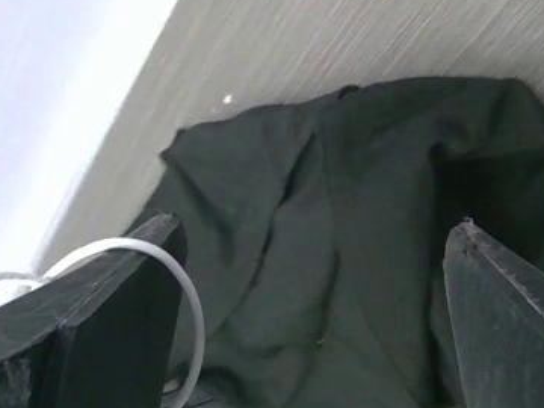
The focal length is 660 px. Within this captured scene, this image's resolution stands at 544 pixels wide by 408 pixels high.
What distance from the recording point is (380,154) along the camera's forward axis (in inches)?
11.48

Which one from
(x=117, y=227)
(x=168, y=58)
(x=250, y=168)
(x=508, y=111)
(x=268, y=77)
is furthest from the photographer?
(x=117, y=227)

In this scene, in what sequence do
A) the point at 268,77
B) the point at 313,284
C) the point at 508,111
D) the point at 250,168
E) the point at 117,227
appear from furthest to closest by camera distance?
the point at 117,227 > the point at 268,77 > the point at 250,168 > the point at 313,284 > the point at 508,111

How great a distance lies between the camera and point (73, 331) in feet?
0.288

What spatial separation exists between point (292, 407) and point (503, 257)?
1.195 ft

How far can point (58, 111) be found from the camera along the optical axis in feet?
2.115

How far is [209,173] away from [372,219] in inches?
7.93

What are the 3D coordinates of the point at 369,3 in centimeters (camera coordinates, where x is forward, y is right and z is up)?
(38.8, 6.0, 12.2)

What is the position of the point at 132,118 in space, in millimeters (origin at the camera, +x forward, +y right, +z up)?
(607, -126, 79)

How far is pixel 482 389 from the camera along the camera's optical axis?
114 mm

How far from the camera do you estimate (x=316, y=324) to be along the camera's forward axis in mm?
396

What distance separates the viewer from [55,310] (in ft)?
0.312

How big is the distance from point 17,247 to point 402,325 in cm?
63.6

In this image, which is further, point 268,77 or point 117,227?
point 117,227

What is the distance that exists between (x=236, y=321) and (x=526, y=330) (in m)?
0.391

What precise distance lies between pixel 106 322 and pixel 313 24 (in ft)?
1.171

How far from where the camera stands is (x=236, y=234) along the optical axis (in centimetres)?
45.8

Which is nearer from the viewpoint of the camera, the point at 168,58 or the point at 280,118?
the point at 280,118

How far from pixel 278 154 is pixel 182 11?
0.219m

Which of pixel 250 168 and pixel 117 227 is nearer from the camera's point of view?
pixel 250 168

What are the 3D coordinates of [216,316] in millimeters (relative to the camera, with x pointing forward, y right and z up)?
(489, -39, -81)

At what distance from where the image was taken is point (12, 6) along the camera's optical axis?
51.9 centimetres

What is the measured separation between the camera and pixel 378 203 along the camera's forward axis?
290 mm
